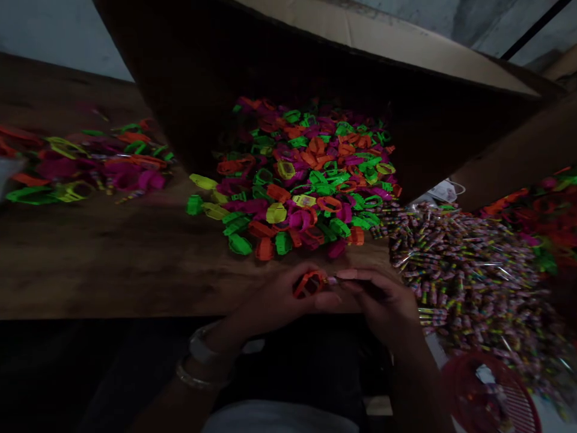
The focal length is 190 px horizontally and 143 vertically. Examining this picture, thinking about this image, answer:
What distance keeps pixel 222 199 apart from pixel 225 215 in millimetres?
51

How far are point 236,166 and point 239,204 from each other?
15.2 cm

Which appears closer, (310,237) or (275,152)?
(310,237)

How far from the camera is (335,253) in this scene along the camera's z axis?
1.232 ft

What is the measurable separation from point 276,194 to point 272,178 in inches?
2.19

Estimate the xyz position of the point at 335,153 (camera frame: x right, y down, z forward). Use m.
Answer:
(0.136, -0.238, 0.526)

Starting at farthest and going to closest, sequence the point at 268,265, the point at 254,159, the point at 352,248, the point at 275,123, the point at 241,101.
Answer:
the point at 241,101, the point at 275,123, the point at 254,159, the point at 352,248, the point at 268,265

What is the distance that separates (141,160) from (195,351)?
48.6 cm

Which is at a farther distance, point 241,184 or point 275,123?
point 275,123

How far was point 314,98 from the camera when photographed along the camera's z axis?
24.09 inches

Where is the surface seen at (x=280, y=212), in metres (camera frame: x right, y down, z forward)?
(-0.014, -0.010, 0.389)

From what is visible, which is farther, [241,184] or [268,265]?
[241,184]

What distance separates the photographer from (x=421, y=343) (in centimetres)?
17.7

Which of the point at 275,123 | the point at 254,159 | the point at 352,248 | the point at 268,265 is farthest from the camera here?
the point at 275,123

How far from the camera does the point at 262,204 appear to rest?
41.1 cm

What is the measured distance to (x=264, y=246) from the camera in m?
0.366

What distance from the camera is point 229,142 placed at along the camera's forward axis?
544 millimetres

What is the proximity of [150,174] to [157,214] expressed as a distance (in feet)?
0.356

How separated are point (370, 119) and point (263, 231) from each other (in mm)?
631

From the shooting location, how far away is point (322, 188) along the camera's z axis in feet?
1.469

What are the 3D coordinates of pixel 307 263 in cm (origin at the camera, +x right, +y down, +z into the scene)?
(2.6, 8.2, 24.6)

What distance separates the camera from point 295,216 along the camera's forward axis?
1.252ft

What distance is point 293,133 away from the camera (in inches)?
20.92
